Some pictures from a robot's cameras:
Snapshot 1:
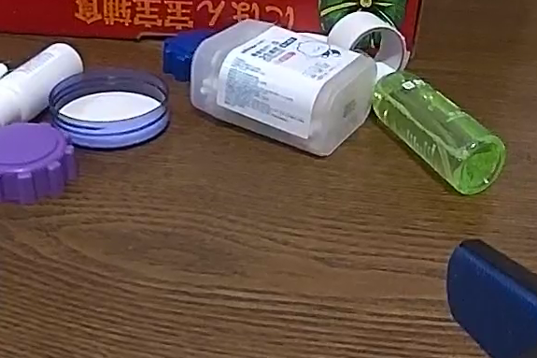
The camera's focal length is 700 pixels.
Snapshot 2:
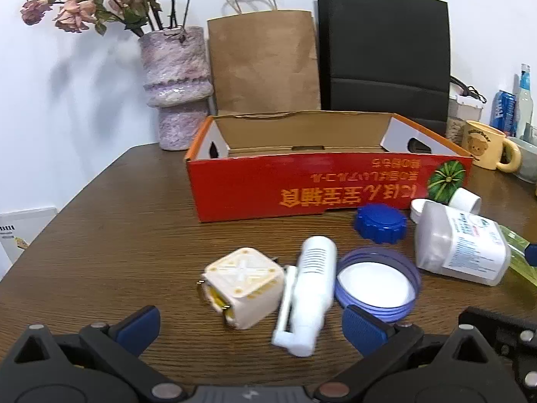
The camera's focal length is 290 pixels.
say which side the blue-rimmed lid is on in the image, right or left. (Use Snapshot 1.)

left

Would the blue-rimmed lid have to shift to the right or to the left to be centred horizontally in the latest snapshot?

left

